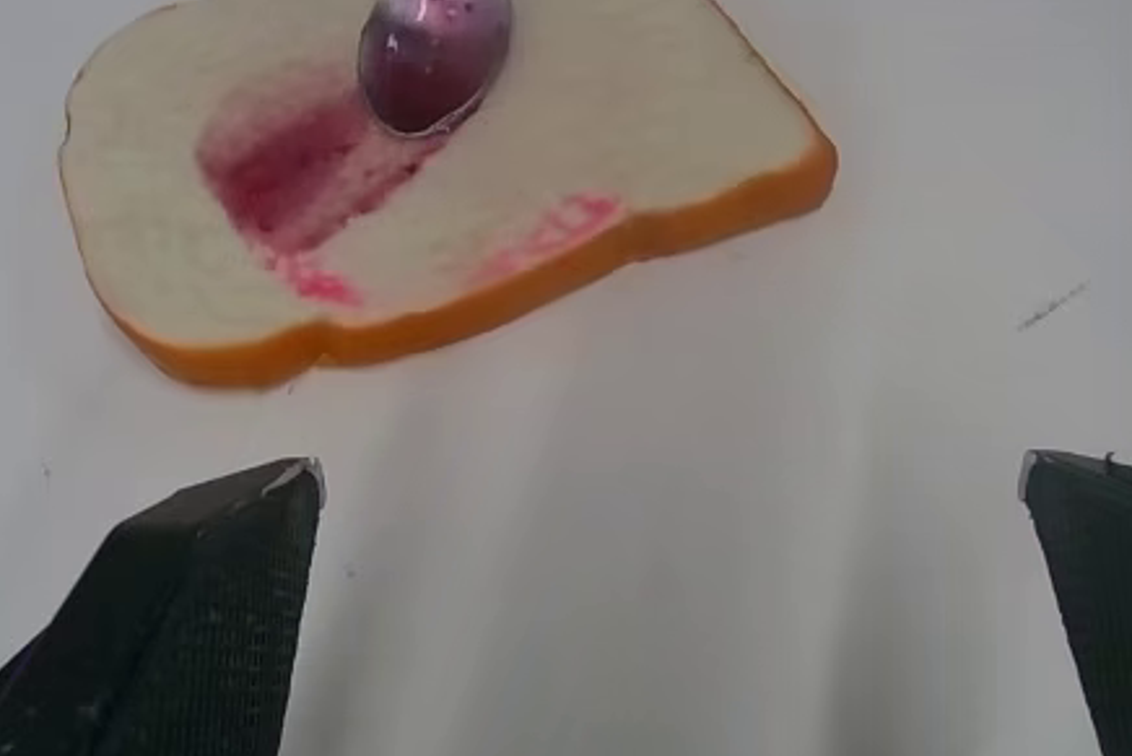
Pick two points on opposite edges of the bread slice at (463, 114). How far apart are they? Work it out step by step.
Actual span ≈ 13.2 cm
Opposite edges: (81, 250), (727, 21)
Span in pixels = √((727 − 81)² + (250 − 21)²) = 685 px
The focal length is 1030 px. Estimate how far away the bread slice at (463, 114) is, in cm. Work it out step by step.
Distance = focal length × actual span / span in pixels = 1030 × 13.2 / 685 = 19.8 cm
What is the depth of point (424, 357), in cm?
18.4
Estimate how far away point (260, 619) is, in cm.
8.4
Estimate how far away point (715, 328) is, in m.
0.182
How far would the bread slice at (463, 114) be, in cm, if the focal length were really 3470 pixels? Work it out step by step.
Distance = focal length × actual span / span in pixels = 3470 × 13.2 / 685 = 66.9 cm
